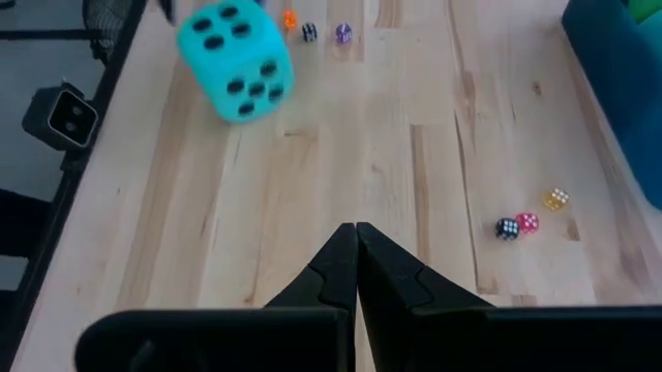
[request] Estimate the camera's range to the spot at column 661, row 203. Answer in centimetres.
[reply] 27.2 cm
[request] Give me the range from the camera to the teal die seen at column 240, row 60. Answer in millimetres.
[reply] 274 mm
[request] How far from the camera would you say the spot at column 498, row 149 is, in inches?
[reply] 12.1 in
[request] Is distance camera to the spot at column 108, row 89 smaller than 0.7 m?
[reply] yep
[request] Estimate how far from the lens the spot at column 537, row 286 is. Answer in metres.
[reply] 0.259 m
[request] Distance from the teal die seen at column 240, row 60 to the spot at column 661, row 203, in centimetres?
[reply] 36.3 cm
